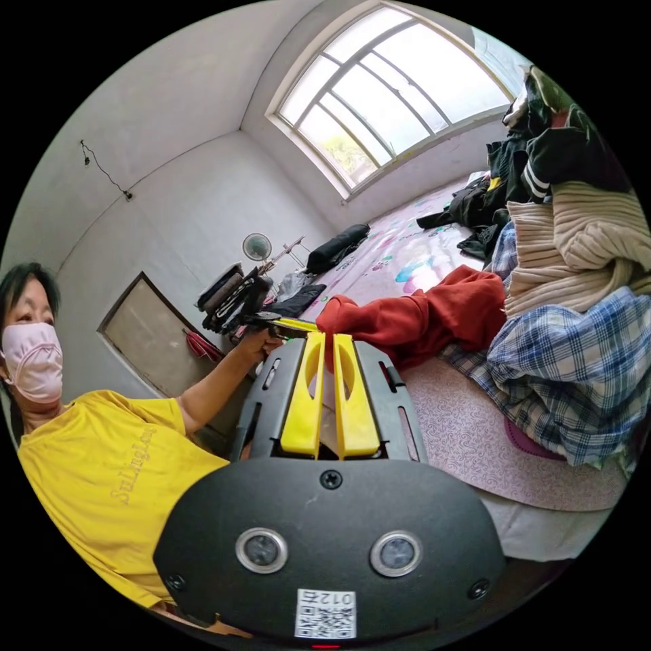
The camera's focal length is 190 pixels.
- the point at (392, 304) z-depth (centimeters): 29.3
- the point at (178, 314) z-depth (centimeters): 203.5
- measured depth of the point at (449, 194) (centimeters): 113.0
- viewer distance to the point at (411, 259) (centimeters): 71.6
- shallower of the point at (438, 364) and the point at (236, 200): point at (438, 364)
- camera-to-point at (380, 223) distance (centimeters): 190.7
